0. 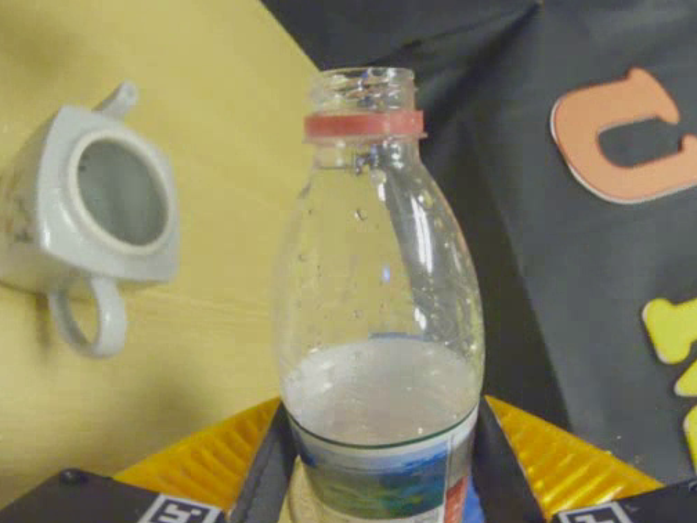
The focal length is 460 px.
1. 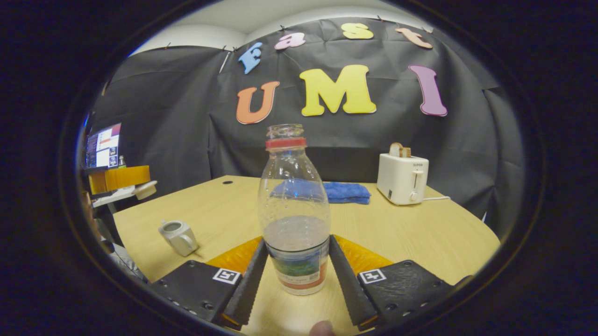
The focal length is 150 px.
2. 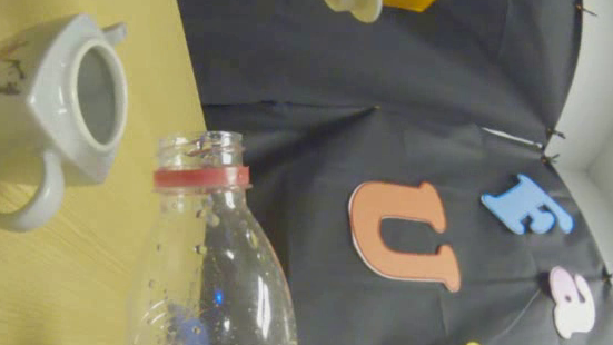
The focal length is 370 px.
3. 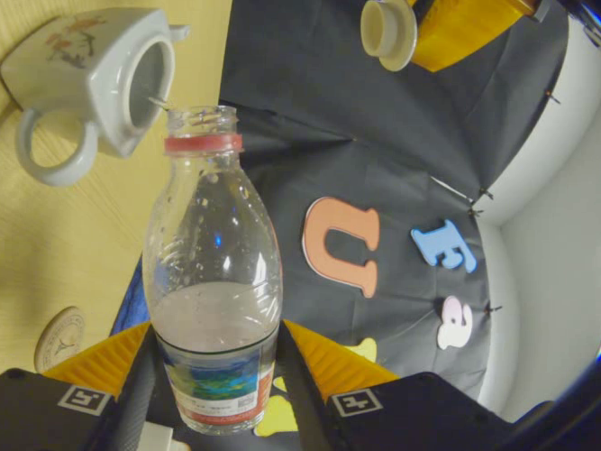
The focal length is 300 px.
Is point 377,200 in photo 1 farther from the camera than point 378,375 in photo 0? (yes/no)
Yes.
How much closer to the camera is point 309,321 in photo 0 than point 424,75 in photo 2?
99 centimetres.
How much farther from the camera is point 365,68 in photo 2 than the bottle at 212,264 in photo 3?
94 centimetres.
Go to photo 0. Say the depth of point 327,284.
10 centimetres.
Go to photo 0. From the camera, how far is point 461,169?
75 centimetres.
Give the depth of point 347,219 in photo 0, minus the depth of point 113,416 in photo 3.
5 centimetres.
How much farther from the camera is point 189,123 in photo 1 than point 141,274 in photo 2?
71 centimetres.
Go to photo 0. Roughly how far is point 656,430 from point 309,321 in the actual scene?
69 centimetres.
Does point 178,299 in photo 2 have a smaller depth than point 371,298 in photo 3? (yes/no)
Yes.
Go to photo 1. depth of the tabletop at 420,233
25 centimetres.
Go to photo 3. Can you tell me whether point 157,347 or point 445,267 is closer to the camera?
Point 157,347.
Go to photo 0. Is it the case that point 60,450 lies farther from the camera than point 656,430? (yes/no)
No.
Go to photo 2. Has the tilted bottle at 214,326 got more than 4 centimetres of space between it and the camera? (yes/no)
Yes.
